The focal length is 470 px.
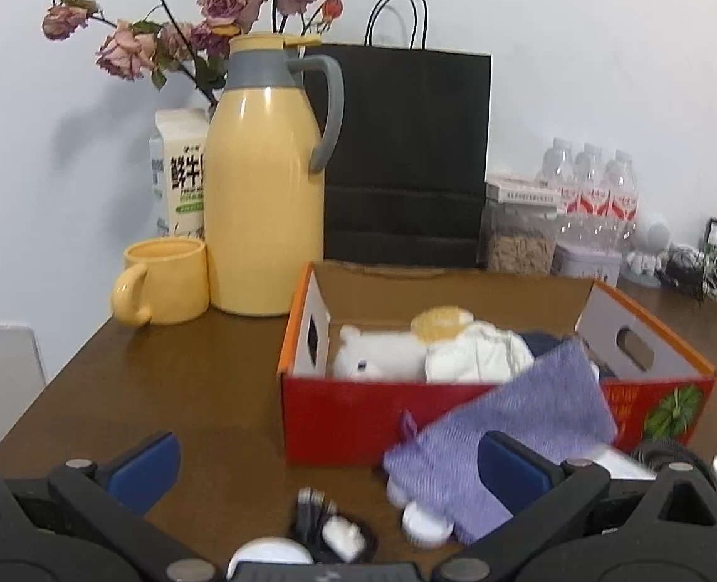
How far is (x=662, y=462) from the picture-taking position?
0.897ft

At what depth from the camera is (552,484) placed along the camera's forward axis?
9.4 cm

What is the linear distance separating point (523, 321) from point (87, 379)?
0.45 m

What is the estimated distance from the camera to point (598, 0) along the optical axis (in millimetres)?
626

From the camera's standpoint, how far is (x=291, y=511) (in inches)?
9.90

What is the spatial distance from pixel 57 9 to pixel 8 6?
0.33 metres

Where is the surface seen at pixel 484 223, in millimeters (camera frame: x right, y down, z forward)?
(183, -98, 661)

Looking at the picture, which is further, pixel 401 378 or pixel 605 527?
pixel 401 378

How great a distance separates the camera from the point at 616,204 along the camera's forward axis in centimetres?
70.3

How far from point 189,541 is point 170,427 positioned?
0.373 ft

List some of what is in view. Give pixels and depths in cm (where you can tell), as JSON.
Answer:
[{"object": "white plush toy", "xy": [376, 356], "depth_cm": 35.0}, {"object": "purple cloth", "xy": [514, 428]}, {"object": "brown table", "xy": [170, 390], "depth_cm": 36.5}, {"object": "white cloth", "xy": [477, 356], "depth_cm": 33.2}, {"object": "milk carton", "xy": [179, 177], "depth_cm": 53.7}, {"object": "black paper bag", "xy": [405, 152], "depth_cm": 61.3}]

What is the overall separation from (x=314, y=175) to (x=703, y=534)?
0.48 meters

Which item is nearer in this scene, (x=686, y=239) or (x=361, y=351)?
(x=361, y=351)

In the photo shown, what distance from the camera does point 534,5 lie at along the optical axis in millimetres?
633

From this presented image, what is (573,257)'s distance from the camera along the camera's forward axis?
645 millimetres

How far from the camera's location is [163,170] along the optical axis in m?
0.53

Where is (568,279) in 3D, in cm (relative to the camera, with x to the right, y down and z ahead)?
(23.4, -1.6, 48.7)

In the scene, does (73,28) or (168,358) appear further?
(73,28)
